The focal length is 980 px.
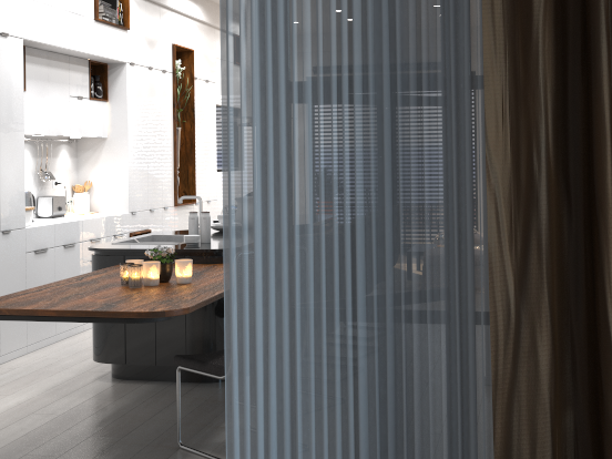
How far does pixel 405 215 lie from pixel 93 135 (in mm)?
7514

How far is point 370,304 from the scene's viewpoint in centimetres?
197

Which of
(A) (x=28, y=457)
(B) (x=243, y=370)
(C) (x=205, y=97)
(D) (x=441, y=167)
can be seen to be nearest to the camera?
(D) (x=441, y=167)

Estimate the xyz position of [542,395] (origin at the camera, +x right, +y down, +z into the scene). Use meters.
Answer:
(0.41, 0.29, 1.75)

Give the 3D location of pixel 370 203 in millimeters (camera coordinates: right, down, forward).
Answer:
(128, -52, 1941)

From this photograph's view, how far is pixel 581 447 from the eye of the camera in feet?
5.90

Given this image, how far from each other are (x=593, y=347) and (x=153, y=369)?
16.6ft

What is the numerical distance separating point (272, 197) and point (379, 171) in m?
0.22

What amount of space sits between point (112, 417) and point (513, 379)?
4.25 meters

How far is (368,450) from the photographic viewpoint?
6.48 feet

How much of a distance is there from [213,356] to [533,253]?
11.5 feet

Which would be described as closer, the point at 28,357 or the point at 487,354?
the point at 487,354

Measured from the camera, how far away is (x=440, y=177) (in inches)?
74.4

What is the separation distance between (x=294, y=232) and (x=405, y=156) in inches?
10.4

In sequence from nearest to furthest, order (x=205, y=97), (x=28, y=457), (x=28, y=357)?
(x=28, y=457) → (x=28, y=357) → (x=205, y=97)

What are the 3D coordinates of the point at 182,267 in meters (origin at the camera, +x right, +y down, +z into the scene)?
(-0.66, 0.20, 5.25)

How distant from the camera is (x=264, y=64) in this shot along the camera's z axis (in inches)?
77.9

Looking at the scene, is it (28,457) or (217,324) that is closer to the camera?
(28,457)

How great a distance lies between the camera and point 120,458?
4.89 metres

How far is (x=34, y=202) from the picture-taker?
830 cm

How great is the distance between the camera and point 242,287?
2023 millimetres

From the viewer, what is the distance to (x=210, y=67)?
11.7 meters

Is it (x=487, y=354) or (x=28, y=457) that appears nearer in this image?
(x=487, y=354)
